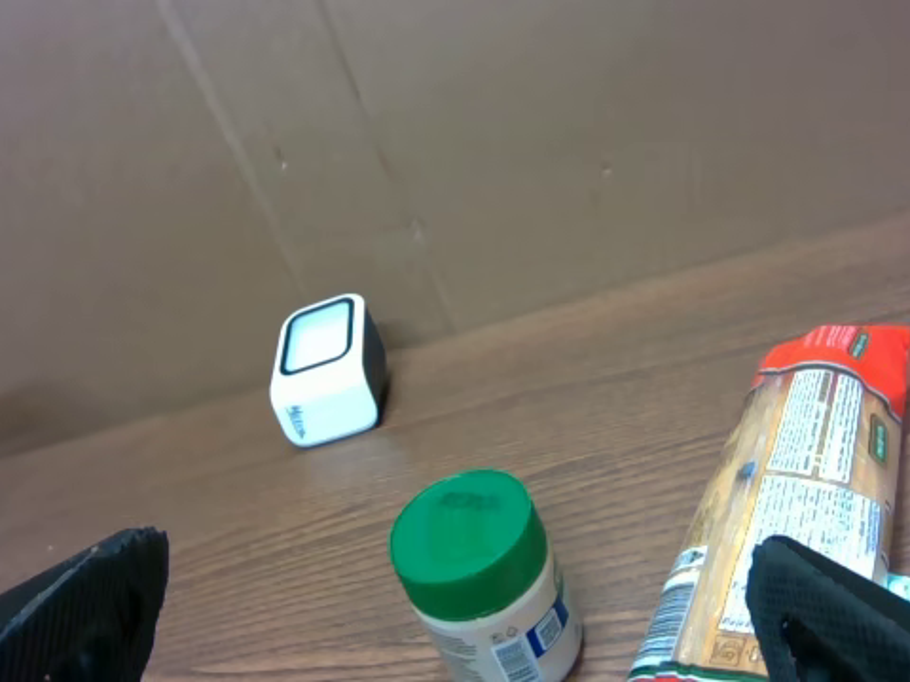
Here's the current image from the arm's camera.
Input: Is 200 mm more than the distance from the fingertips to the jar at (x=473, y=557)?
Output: yes
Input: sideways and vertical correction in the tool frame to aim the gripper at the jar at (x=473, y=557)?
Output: right by 5 mm, down by 108 mm
